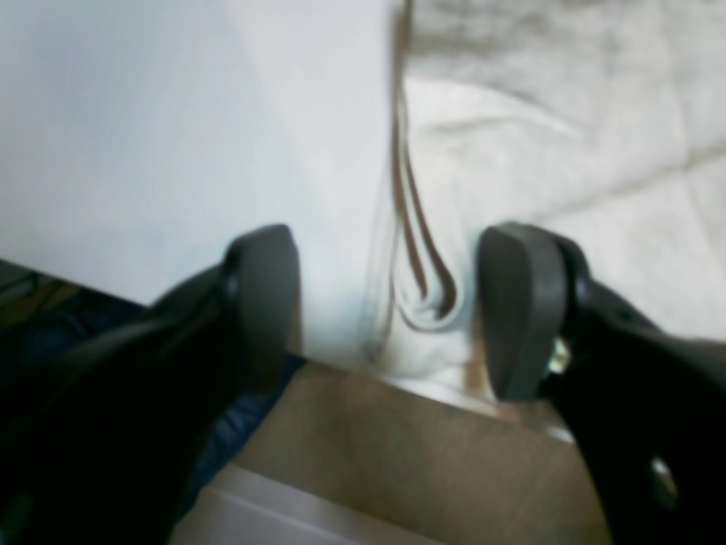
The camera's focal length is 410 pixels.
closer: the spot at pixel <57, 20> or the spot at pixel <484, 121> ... spot at pixel <484, 121>
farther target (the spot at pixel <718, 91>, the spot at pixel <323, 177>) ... spot at pixel <323, 177>
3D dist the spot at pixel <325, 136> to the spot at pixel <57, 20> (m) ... 0.088
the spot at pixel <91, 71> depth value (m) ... 0.130
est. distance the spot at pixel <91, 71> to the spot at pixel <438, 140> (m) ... 0.108
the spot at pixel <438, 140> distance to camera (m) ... 0.102
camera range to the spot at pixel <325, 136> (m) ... 0.117
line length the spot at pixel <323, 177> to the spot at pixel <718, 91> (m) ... 0.096
